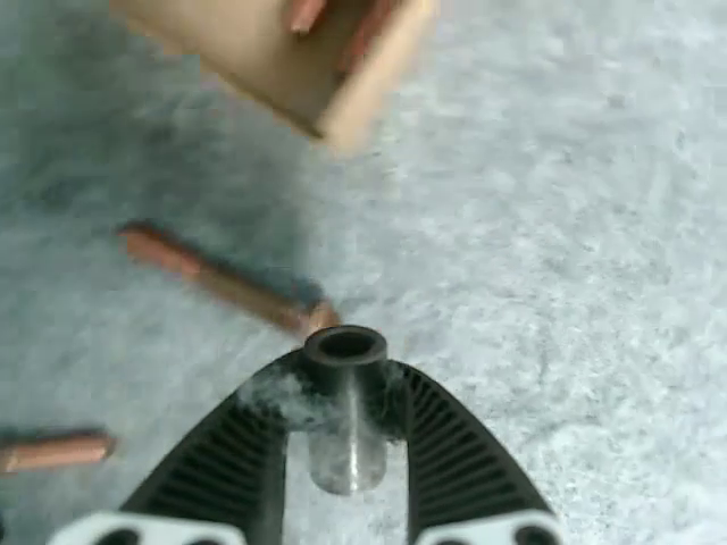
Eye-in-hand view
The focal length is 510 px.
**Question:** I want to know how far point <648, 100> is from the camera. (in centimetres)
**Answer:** It's 16.0 centimetres away.

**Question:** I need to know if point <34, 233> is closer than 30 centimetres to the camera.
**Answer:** Yes.

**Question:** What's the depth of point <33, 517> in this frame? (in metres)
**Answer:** Looks like 0.181 metres.

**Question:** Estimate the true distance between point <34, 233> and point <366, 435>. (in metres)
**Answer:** I'd say 0.131 metres.

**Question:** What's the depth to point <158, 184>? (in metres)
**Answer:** I'd estimate 0.164 metres.

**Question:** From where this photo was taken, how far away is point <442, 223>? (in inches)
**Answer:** I'd estimate 6.5 inches.

